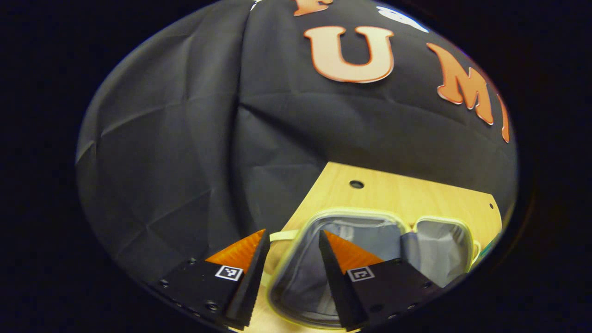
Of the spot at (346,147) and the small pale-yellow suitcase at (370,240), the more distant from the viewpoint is the spot at (346,147).
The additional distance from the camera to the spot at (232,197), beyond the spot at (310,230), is 18 in.
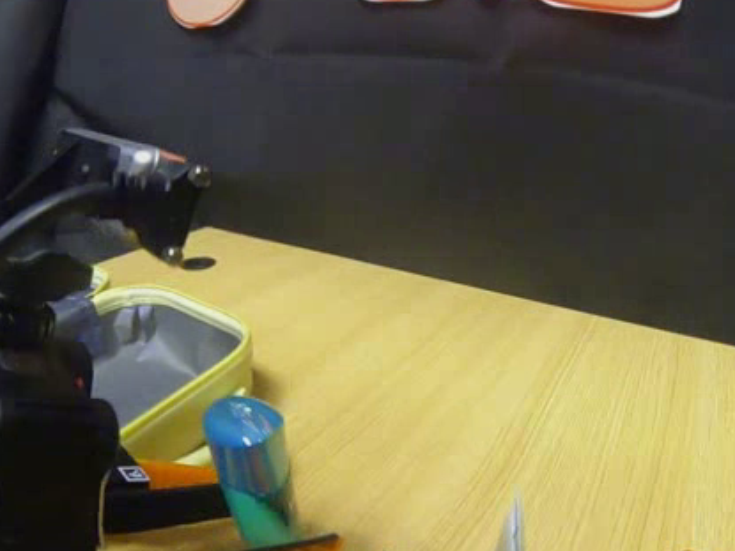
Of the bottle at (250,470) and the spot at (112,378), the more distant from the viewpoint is the spot at (112,378).
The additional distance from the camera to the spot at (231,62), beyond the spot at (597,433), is 13 in.
